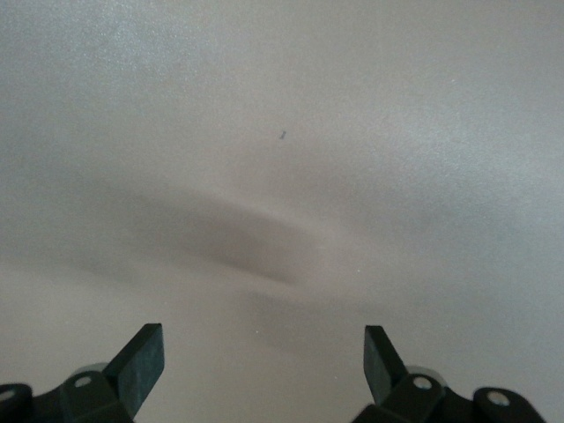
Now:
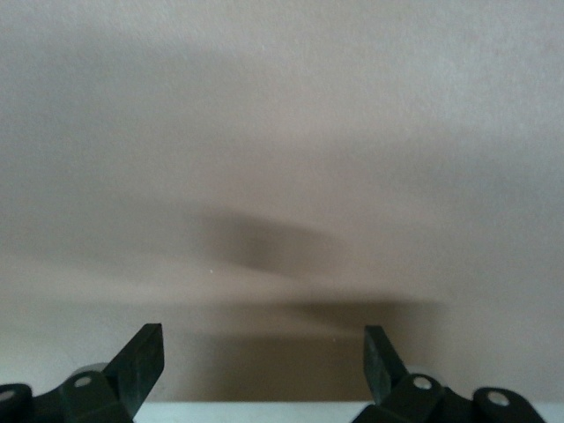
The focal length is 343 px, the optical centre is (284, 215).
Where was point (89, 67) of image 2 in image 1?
[259, 377]
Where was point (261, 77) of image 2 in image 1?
hidden
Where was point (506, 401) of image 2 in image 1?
on the gripper
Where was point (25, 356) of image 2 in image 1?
out of view
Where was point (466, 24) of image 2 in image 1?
[535, 379]
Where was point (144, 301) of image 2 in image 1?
out of view
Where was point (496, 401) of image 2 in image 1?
on the gripper
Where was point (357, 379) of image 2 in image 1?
out of view
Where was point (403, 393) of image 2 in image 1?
on the gripper
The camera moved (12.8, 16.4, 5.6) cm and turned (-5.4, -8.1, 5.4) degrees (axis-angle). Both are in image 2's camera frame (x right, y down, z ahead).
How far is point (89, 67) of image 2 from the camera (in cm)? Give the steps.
Same point in image 1: (259, 377)
Lens distortion: small
Corrected for the turn = (259, 377) rotated by (5.4, 8.1, -5.4) degrees = (321, 339)
Disparity in y = 339 - 67 = 272 px
Pixels from centre = 339 - 215 = 124 px
Depth = (focal length * move down - pixels from centre * move ahead) / disparity = (343 * 16.4 - 124 * 5.6) / 272 = (5625.2 - 694.4) / 272 = 4930.8 / 272 = 18.1 cm
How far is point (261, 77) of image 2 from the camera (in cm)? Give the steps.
Same point in image 1: hidden, so can't triangulate
Estimated depth ~ 17.4 cm
